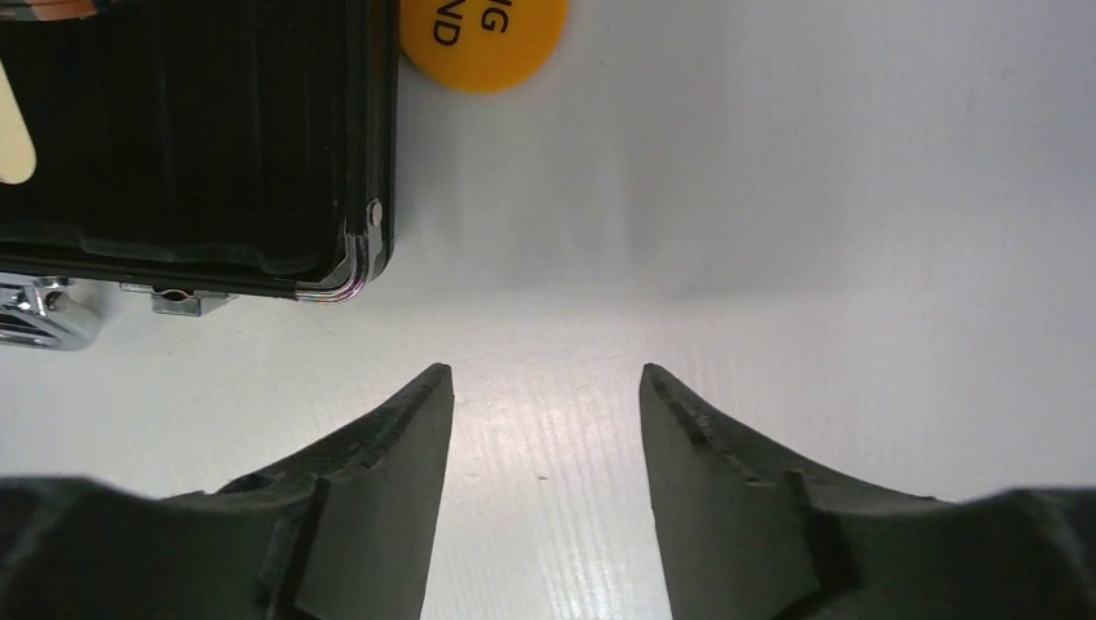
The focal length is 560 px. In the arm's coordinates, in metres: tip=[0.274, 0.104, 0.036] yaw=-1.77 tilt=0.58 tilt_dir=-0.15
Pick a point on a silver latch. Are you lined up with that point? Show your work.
Silver latch: pixel (47, 322)
Going straight down, the gripper lands at: (550, 332)
Gap right in the picture: about -0.142 m
Gap up in the picture: about 0.010 m
Picture right, in the arm's axes = (cos(yaw), sin(yaw)) = (cos(-1.77), sin(-1.77)) = (-0.198, -0.980)
Picture up, in the arm's axes = (-sin(yaw), cos(yaw)) = (0.980, -0.198)
Move = gap right * picture right + gap up * picture up = -0.142 * (-0.198, -0.980) + 0.010 * (0.980, -0.198) = (0.038, 0.137) m
New position = tip + move = (0.274, 0.104) + (0.038, 0.137) = (0.312, 0.241) m
Length of the move = sqrt(0.038^2 + 0.137^2) = 0.142 m
Lined up (within 0.02 m)? 0.142 >= 0.02, so no
